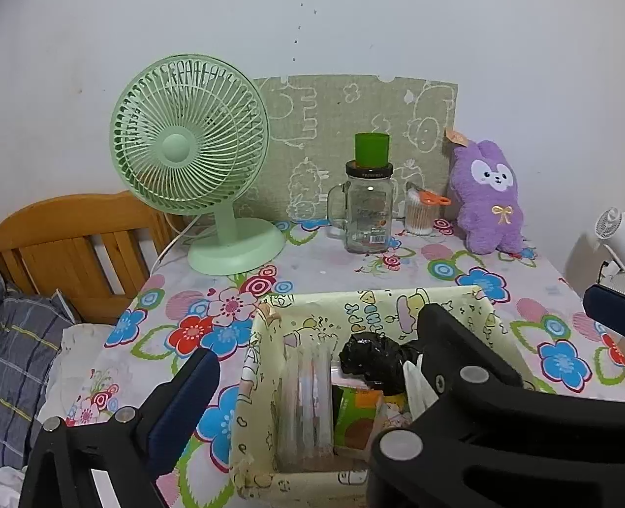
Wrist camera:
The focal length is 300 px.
Please report the distance between the lens and the surface at (301, 13). Answer in inches. Tell me briefly.
Answer:
16 inches, roughly.
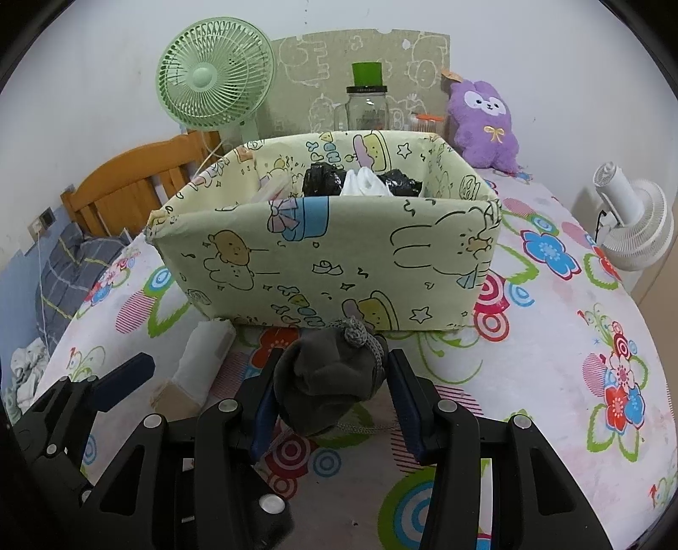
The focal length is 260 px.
Please report the distance between the lens and the surface at (212, 161). Answer in inches. Tell me briefly.
Answer:
22 inches, roughly.
